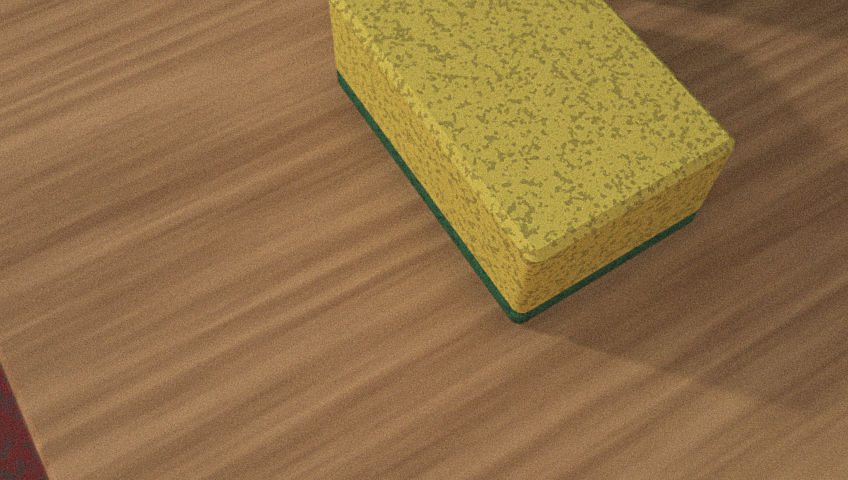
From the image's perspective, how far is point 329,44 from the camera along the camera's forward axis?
0.899 feet

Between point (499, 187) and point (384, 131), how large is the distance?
0.173 feet

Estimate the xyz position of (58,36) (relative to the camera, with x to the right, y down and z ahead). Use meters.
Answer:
(-0.108, -0.060, 0.274)

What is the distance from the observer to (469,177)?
0.690 ft

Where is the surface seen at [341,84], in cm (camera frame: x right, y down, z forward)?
(-2.3, -4.4, 26.4)

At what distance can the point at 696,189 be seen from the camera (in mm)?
225

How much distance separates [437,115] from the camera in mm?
216

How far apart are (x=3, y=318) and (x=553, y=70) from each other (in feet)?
0.490

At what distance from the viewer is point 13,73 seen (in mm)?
267

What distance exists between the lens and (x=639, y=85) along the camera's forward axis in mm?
221

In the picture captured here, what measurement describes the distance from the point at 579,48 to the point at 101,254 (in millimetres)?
133

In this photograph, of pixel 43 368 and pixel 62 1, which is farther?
pixel 62 1

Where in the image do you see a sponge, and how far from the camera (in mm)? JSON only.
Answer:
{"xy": [531, 133], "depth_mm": 214}

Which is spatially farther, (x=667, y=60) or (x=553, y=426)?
(x=667, y=60)

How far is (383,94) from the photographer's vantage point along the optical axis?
234 millimetres

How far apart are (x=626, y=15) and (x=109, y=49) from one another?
154 millimetres

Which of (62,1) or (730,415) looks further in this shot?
(62,1)

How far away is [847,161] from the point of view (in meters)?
0.258
